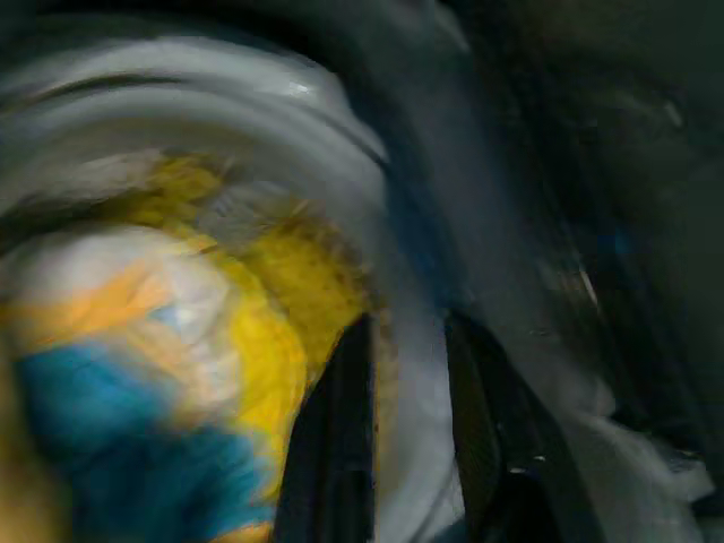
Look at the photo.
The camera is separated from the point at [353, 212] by 0.45 m.
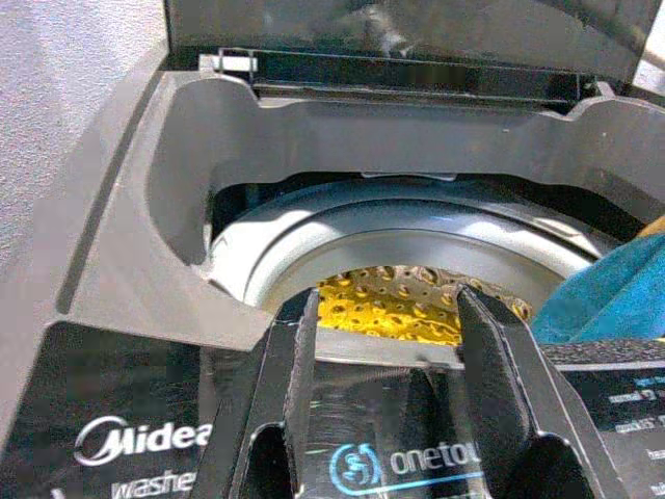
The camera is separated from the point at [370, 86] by 0.36 m.
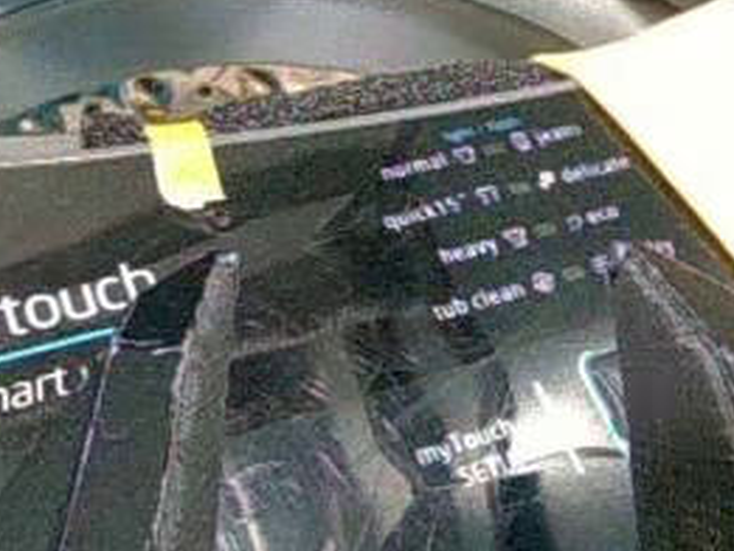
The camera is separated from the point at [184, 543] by 0.08 m.
